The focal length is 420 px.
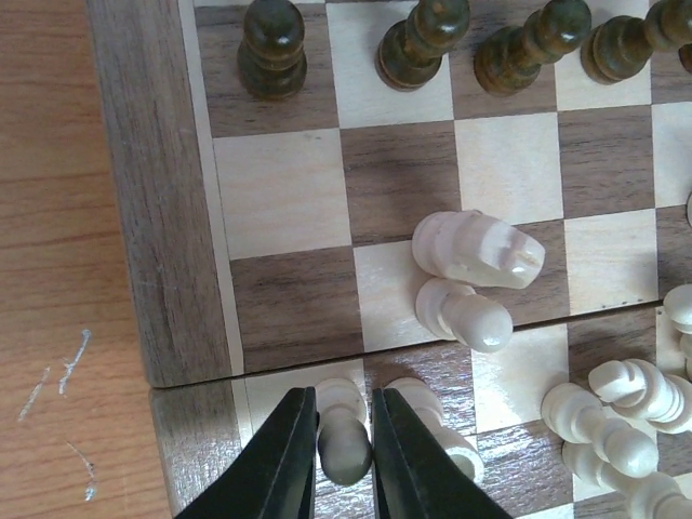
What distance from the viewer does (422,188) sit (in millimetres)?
110

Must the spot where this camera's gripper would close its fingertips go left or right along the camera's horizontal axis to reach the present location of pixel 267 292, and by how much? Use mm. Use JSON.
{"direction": "left", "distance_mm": 19}

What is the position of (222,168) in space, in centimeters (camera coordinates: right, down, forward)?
(-2.9, -2.2, 10.0)

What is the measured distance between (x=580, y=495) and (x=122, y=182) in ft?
0.517

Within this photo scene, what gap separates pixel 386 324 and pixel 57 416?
10.1 centimetres

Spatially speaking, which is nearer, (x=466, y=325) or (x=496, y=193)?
(x=466, y=325)

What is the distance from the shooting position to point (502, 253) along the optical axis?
76 mm

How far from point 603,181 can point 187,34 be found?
11.6 cm

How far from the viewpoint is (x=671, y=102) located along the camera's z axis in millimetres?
121

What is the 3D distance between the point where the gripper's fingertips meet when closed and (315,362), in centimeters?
1.9

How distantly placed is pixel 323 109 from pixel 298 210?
0.083ft

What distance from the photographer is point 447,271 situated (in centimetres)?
9.3

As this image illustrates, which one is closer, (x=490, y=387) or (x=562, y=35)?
(x=562, y=35)

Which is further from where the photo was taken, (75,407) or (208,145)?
(75,407)

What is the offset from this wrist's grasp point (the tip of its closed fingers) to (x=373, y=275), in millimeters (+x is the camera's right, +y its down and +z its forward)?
(7, -31, 15)

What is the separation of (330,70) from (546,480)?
0.434ft

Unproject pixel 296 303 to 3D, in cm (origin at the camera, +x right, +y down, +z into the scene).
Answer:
(-1.1, 1.0, 10.7)

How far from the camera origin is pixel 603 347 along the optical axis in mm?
125

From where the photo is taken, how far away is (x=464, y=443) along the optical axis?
88 millimetres

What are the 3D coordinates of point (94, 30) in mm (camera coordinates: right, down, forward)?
(-55, -51, 93)

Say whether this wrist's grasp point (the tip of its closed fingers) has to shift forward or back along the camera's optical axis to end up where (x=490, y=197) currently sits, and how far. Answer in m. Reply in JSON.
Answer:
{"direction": "forward", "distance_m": 0.018}

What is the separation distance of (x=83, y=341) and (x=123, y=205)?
0.051 m

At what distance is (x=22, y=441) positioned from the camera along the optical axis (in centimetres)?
12.2

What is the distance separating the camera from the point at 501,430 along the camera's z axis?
0.122 m

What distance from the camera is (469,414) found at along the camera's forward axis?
119 millimetres
